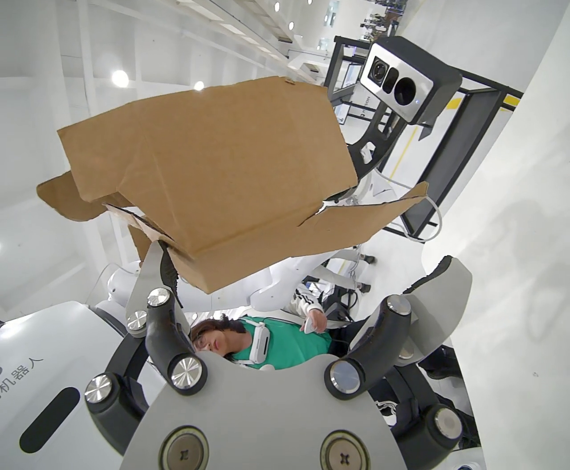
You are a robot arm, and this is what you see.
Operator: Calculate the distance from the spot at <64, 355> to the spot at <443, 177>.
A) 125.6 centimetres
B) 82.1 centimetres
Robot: A) 125.6 centimetres
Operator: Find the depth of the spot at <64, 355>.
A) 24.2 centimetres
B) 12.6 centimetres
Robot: A) 24.2 centimetres
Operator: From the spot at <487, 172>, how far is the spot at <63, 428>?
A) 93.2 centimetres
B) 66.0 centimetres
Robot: B) 66.0 centimetres
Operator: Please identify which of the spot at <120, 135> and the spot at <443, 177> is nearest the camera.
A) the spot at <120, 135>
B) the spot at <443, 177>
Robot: A) the spot at <120, 135>
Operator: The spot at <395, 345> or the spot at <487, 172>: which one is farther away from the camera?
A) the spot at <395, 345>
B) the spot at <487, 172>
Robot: B) the spot at <487, 172>
